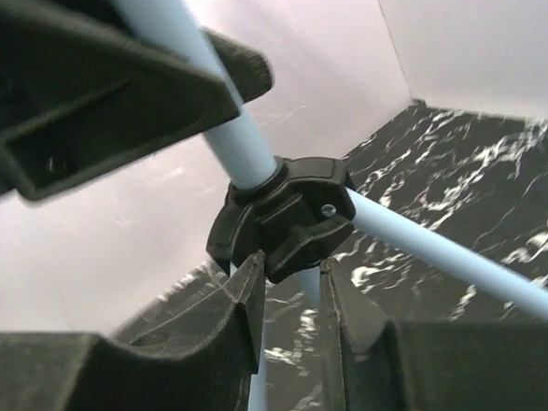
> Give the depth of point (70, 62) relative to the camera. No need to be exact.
0.13 meters
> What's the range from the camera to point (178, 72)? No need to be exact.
0.13 meters
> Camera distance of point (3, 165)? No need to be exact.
0.15 meters
